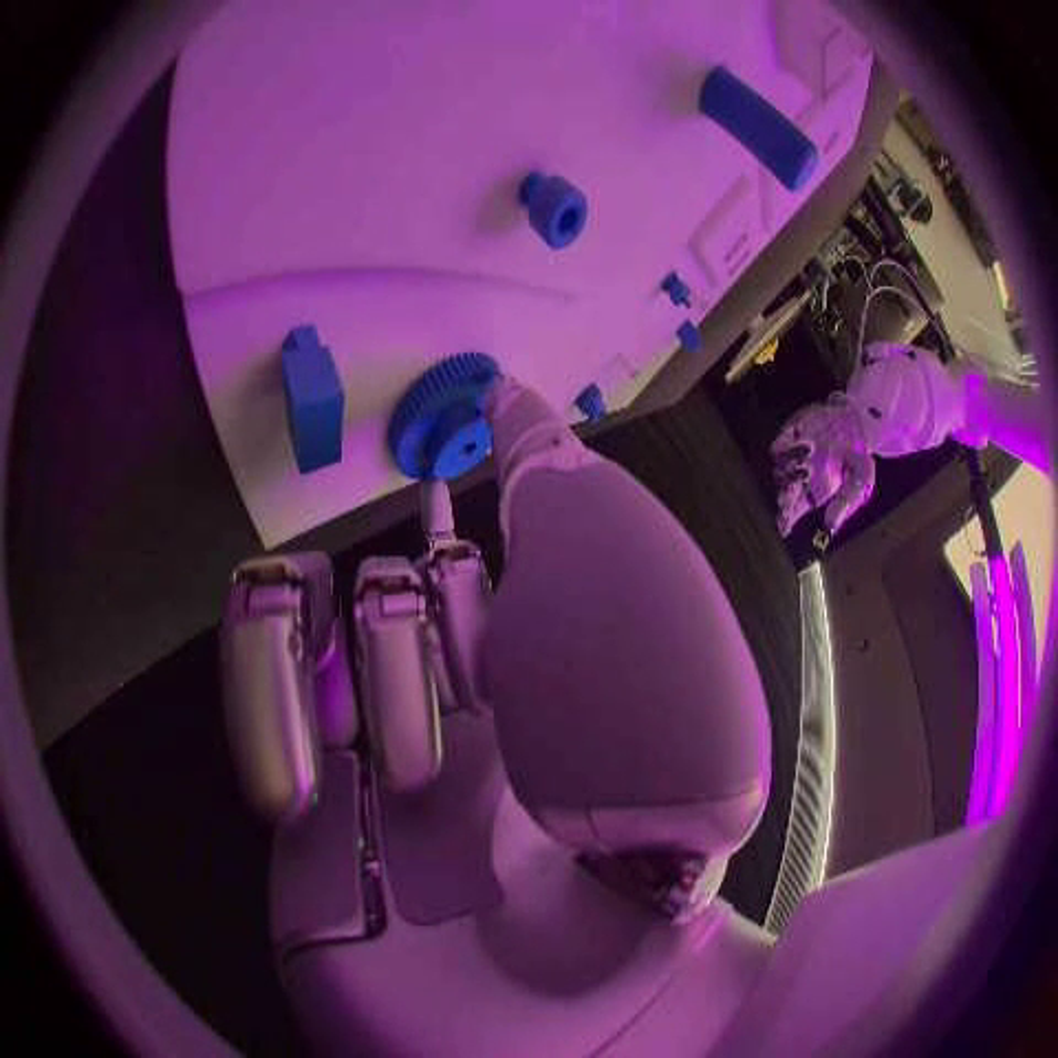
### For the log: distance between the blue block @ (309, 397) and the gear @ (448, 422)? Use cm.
~6.8 centimetres.

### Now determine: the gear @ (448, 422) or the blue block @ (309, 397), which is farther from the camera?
The gear.

